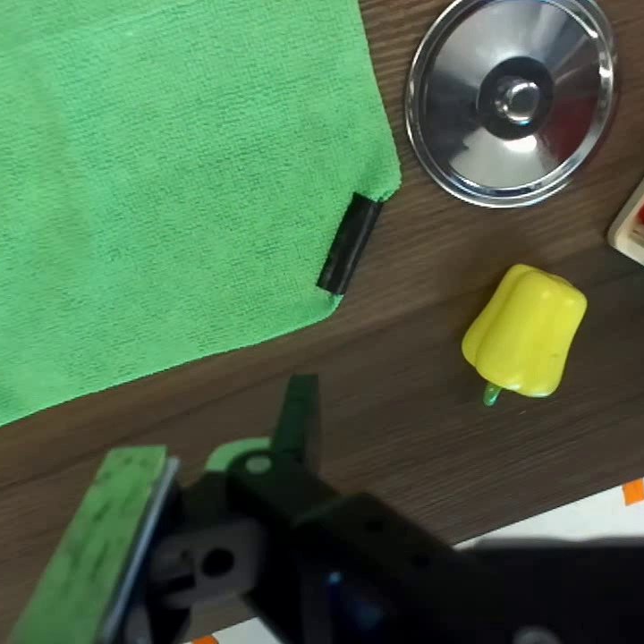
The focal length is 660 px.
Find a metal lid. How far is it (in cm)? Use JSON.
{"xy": [511, 97], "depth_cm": 28.6}
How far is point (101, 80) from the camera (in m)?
0.258
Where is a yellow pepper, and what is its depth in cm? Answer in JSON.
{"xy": [519, 336], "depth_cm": 30.0}
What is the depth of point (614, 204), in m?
0.323
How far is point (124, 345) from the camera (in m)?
0.312
